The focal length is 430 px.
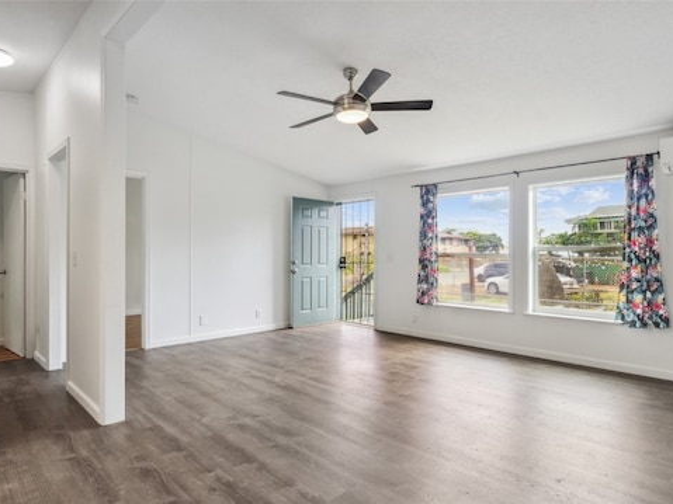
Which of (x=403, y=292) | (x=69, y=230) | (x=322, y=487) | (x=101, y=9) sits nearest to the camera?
(x=322, y=487)

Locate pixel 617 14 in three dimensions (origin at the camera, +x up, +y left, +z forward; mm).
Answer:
(1502, -1780, 2686)

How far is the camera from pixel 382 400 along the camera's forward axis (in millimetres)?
3533

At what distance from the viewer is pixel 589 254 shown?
4742 mm

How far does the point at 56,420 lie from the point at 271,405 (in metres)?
1.54

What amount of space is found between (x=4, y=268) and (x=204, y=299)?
242cm

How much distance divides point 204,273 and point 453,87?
13.2 feet

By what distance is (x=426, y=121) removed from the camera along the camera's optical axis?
4.58 metres

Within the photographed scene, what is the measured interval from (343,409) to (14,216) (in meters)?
4.50

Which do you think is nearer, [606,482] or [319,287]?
[606,482]

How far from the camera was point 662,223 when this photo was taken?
414cm

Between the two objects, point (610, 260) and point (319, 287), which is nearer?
point (610, 260)

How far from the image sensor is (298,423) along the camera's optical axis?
3.07 meters

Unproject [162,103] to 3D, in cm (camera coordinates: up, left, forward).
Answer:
(173, 203, 502)

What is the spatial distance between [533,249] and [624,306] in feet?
3.84

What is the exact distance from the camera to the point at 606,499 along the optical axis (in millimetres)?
2126

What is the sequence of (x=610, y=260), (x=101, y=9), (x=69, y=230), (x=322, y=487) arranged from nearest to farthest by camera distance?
(x=322, y=487) < (x=101, y=9) < (x=69, y=230) < (x=610, y=260)

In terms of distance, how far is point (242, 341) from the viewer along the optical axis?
586cm

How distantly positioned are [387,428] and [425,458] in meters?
0.46

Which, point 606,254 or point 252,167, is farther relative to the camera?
point 252,167

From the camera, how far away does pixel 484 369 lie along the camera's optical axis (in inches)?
176

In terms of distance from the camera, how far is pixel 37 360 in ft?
15.8

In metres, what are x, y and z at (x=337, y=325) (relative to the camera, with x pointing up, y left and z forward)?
(-1.25, -0.03, 7.29)
